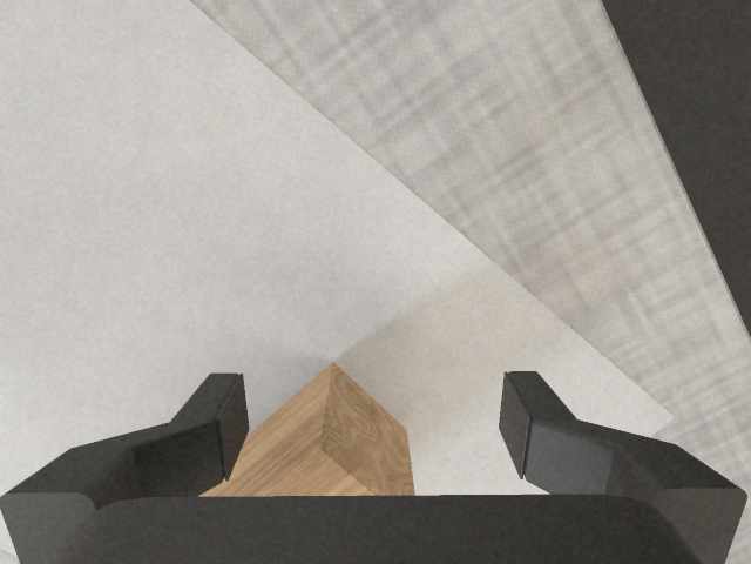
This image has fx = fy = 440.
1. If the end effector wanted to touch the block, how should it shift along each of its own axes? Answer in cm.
left: 1.4, then down: 1.1, then back: 0.6
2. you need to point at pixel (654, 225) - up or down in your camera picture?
up
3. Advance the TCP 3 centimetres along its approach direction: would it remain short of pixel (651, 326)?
Yes
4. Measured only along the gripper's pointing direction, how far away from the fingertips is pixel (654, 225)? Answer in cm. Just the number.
4.4
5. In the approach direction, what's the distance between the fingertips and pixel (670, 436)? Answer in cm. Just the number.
4.3
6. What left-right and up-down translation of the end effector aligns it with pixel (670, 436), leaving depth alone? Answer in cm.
right: 12.5, then down: 4.7
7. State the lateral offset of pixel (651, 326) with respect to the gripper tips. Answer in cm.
right: 10.7
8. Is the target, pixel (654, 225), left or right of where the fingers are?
right
